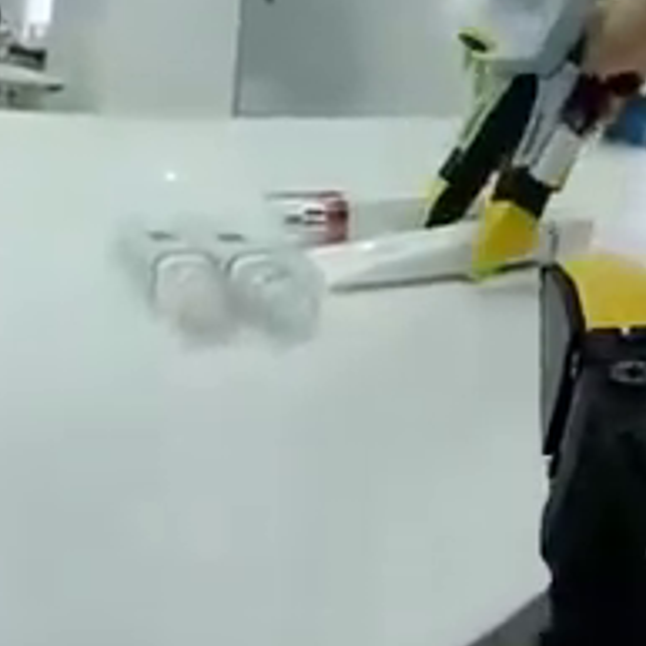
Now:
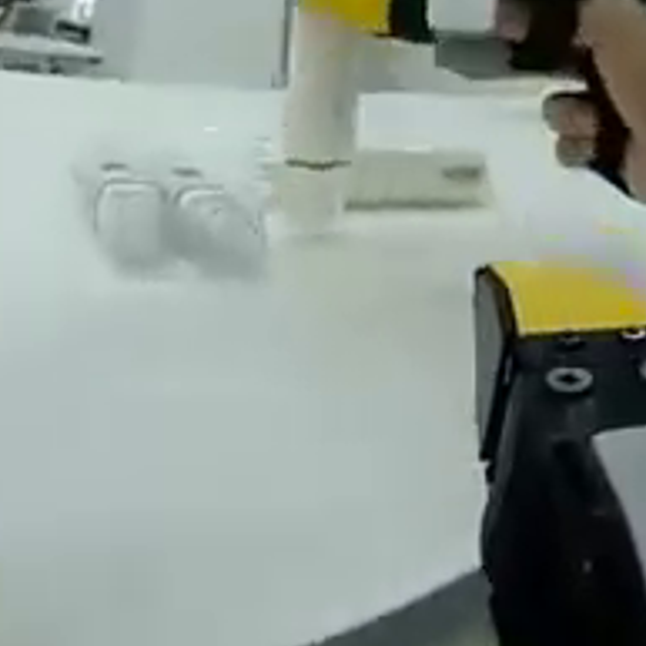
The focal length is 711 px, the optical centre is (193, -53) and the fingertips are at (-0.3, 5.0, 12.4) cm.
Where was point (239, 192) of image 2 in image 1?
[286, 255]
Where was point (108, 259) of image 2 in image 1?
[166, 333]
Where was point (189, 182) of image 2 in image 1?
[237, 249]
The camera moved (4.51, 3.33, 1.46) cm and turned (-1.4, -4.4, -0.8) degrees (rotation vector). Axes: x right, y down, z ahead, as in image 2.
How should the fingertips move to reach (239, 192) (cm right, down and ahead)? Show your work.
Same point in image 1: (286, 255)
Lens distortion: large, but it mostly cancels out here
Corrected for the turn = (286, 255) rotated by (1.4, 4.4, 0.8) degrees = (337, 240)
Shift in x = 337 - 239 = 98 px
Pixels from centre = 337 - 193 = 144 px
Depth = (focal length * move right - pixels from centre * move ahead) / shift = (711 * 4.51 - 144 * 1.46) / 98 = (3206.61 - 210.24) / 98 = 2996.37 / 98 = 30.6 cm
Right of the camera: about 2.1 cm
Down from the camera: about 11.0 cm
From the fingertips = (right, down, depth) - fingertips = (2.1, 11.0, 30.6) - (-0.3, 5.0, 12.4) = (2.4, 6.0, 18.2) cm
Between the fingers? no
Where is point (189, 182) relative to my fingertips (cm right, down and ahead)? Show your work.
Same point in image 1: (237, 249)
Lens distortion: large, but it mostly cancels out here
Corrected for the turn = (237, 249) rotated by (1.4, 4.4, 0.8) degrees = (287, 232)
Shift in x = 287 - 189 = 98 px
Pixels from centre = 287 - 193 = 94 px
Depth = (focal length * move right - pixels from centre * move ahead) / shift = (711 * 4.51 - 94 * 1.46) / 98 = (3206.61 - 137.24) / 98 = 3069.37 / 98 = 31.3 cm
Right of the camera: about -0.2 cm
Down from the camera: about 10.7 cm
From the fingertips = (right, down, depth) - fingertips = (-0.2, 10.7, 31.3) - (-0.3, 5.0, 12.4) = (0.1, 5.7, 18.9) cm
Between the fingers? no
